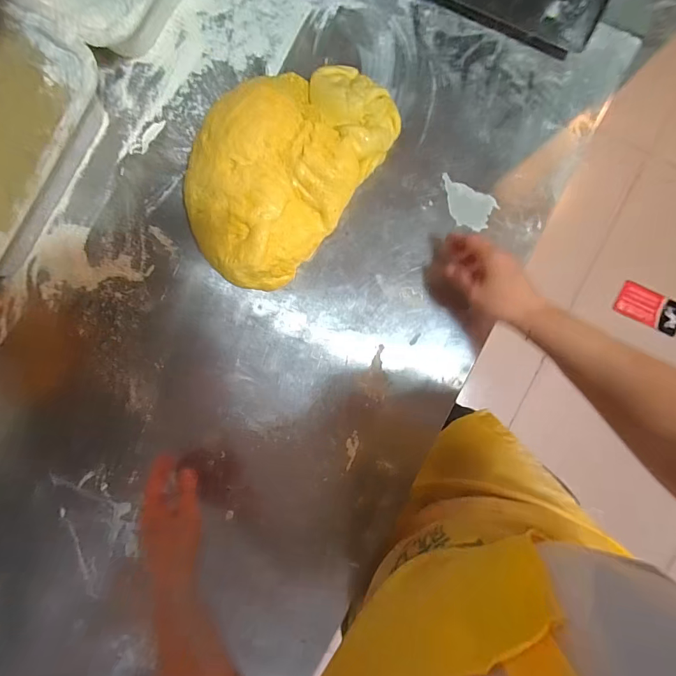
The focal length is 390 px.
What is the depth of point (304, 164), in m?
0.45
